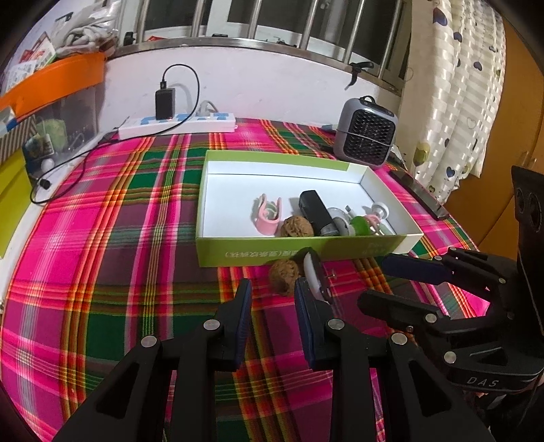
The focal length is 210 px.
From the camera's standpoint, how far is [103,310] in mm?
115

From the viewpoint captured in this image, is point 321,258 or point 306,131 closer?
point 321,258

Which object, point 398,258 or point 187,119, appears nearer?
point 398,258

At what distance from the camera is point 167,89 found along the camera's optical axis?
1.019ft

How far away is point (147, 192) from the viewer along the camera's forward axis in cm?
21.8

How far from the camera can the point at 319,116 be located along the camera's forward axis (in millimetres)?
535

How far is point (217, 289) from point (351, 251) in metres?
0.124

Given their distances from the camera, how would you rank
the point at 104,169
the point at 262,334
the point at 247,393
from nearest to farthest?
the point at 247,393 < the point at 262,334 < the point at 104,169

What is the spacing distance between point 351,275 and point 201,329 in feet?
0.502

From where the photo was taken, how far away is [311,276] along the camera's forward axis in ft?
0.466

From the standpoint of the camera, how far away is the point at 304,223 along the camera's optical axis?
0.592 feet

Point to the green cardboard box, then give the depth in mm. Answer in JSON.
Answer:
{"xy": [272, 250], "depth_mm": 161}

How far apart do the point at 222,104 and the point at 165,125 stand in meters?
0.178

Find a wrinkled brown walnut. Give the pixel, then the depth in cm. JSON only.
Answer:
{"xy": [285, 276], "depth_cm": 14.7}

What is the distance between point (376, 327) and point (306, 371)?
7.3 centimetres

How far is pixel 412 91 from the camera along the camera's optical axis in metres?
0.392

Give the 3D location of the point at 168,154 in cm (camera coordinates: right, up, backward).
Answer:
(-16.7, 12.4, -29.5)

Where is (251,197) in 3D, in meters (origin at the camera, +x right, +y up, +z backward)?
(-0.024, 0.040, -0.240)

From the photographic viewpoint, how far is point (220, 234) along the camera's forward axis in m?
0.191
